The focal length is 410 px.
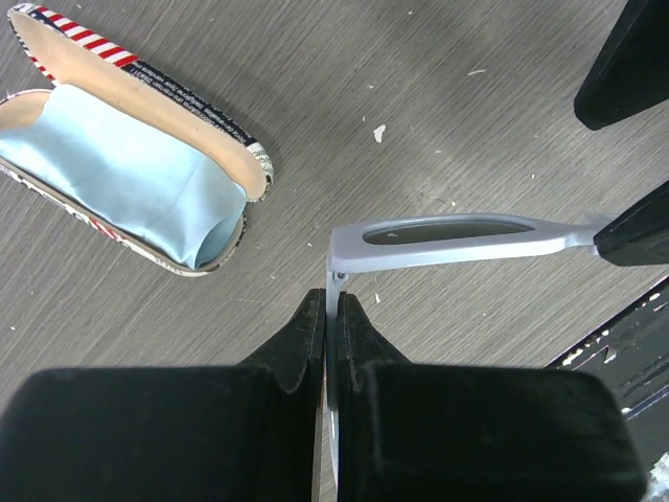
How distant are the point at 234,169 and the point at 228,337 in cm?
12.1

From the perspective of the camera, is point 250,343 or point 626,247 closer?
point 626,247

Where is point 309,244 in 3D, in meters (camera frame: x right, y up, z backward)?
(-0.016, 0.006, -0.270)

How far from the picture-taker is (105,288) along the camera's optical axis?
292mm

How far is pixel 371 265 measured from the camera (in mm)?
101

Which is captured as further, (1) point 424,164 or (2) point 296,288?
(2) point 296,288

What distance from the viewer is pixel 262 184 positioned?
0.231m

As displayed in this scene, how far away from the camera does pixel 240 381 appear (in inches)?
1.32

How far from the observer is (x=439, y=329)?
0.277 metres

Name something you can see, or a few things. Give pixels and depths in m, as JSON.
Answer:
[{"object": "striped case", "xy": [147, 88], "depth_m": 0.202}, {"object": "light-blue cloth", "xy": [127, 173], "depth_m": 0.247}]

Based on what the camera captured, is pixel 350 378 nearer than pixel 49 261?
Yes

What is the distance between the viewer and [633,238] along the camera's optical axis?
0.088 meters

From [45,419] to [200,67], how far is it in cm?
25.6

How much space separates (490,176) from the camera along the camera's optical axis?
24.8 cm

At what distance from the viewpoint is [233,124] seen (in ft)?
0.675

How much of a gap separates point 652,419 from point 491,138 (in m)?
0.224

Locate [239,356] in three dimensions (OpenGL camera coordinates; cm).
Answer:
(-6.9, -7.5, -29.6)

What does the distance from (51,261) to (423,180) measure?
266 mm
